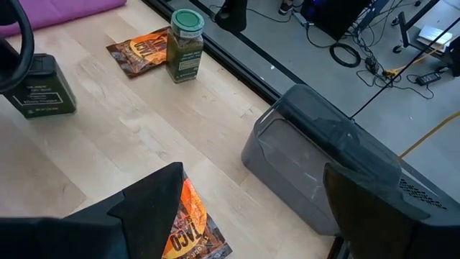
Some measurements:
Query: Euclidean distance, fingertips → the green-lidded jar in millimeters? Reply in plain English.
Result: The fingertips are 272 mm from the green-lidded jar.
